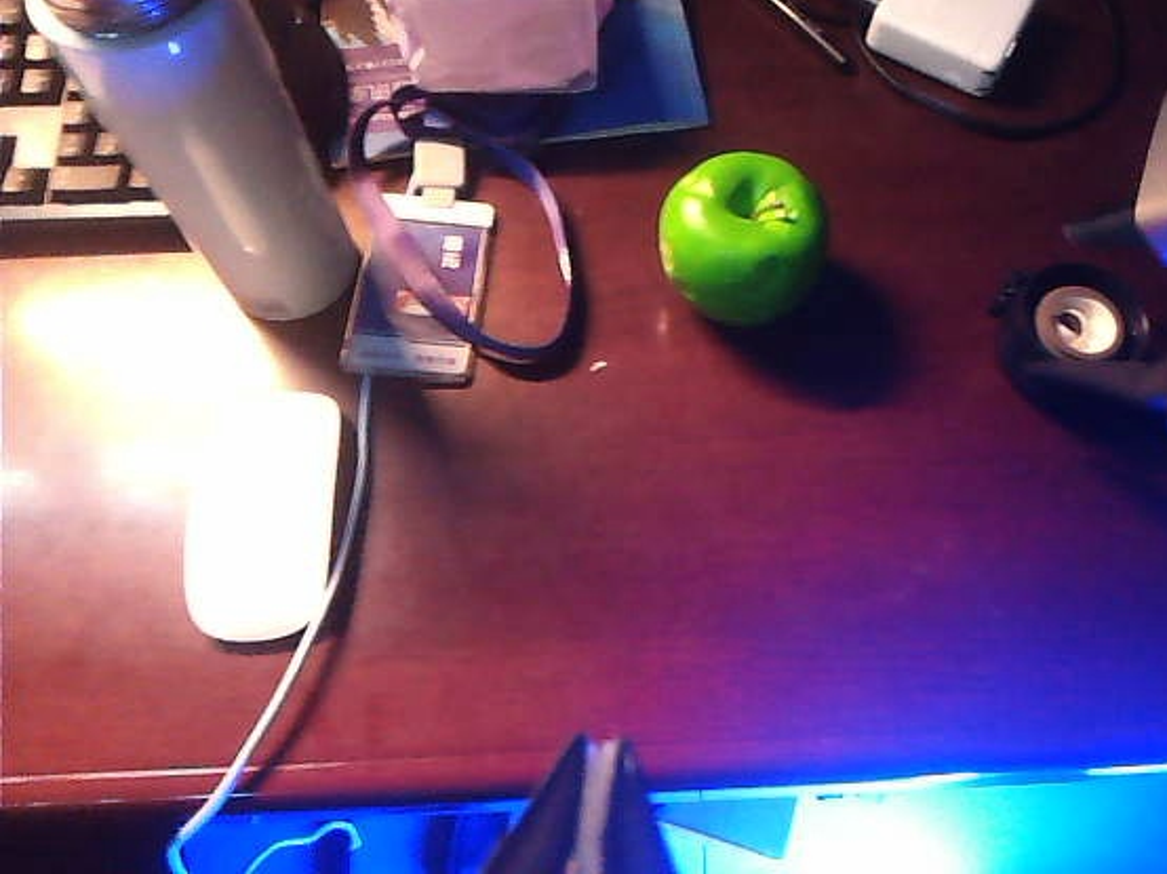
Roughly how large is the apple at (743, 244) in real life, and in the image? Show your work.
Real size ≈ 8.1 cm
Edge pixels: (743, 152), (743, 325)
Apparent size = 325 − 152 = 173 px
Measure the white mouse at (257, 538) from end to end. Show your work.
Real size ≈ 11.0 cm
Edge pixels: (249, 641), (270, 395)
Apparent size = √((270 − 249)² + (641 − 395)²) = 247 px
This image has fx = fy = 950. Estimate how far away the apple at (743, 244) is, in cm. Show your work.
Depth = focal length × real size ÷ apparent size = 950 × 8.1 ÷ 173 = 44.5 cm
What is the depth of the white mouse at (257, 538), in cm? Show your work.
Depth = focal length × real size ÷ apparent size = 950 × 11.0 ÷ 247 = 42.3 cm
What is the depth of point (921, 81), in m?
0.566
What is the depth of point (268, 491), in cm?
42.1
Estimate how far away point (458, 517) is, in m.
0.431
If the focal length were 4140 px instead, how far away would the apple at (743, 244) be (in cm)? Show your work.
Depth = focal length × real size ÷ apparent size = 4140 × 8.1 ÷ 173 = 193.8 cm
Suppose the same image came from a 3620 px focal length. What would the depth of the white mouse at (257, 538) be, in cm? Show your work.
Depth = focal length × real size ÷ apparent size = 3620 × 11.0 ÷ 247 = 161.2 cm
